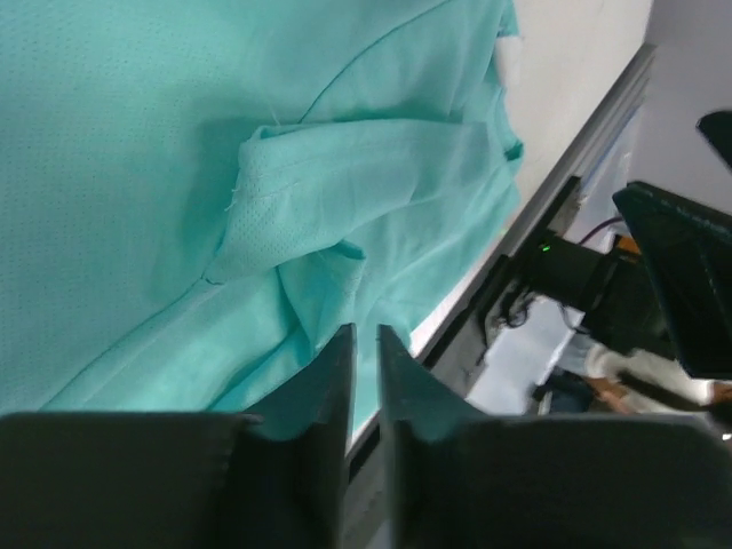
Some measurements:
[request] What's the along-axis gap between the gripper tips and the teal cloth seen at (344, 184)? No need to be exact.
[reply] Approximately 5 cm.
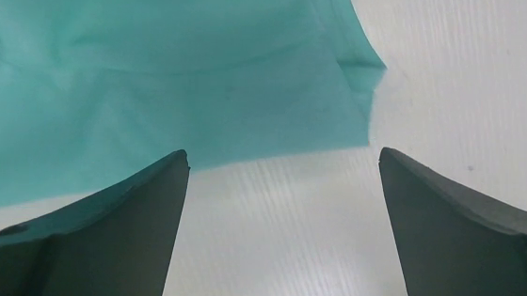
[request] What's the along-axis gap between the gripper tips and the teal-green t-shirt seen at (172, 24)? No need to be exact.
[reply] Approximately 10 cm.
